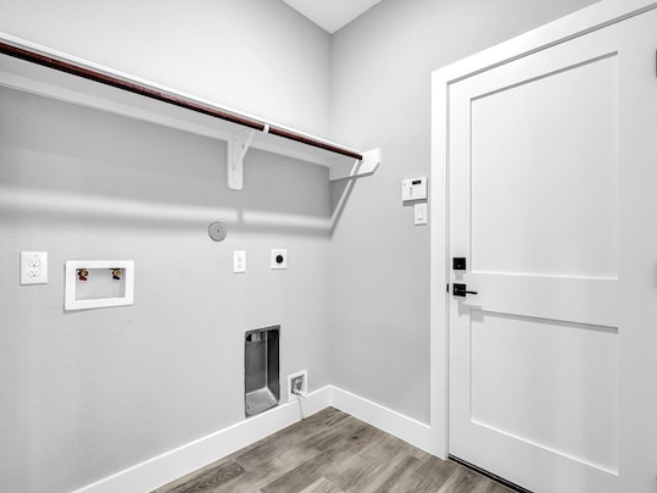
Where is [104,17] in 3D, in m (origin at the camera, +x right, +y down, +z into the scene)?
(-0.96, -0.98, 1.39)

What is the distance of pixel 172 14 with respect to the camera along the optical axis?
62.5 inches

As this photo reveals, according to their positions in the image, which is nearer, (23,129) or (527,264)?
(23,129)

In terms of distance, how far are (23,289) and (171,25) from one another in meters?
1.35

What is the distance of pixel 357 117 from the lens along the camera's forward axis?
221 centimetres

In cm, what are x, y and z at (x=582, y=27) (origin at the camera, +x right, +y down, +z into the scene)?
(104, -90, 136)

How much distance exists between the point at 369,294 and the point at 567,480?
4.09 ft

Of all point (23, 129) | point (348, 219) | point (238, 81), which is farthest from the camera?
point (348, 219)

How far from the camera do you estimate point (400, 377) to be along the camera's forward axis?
1963 millimetres

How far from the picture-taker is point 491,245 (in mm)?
1612

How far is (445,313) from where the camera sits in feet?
5.71

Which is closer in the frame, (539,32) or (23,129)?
(23,129)

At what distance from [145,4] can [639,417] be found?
268cm

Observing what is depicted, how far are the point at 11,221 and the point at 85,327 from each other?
1.57ft

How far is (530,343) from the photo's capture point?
149 cm

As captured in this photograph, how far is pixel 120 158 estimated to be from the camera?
56.2 inches

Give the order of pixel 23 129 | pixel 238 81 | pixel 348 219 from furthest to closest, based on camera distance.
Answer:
pixel 348 219 > pixel 238 81 > pixel 23 129

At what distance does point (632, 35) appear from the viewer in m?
1.26

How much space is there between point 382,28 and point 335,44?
42 centimetres

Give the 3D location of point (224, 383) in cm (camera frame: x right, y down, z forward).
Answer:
(-56, 74, 176)

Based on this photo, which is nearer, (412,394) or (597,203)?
(597,203)

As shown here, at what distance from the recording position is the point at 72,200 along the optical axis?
51.6 inches

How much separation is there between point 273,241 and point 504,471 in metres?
1.67
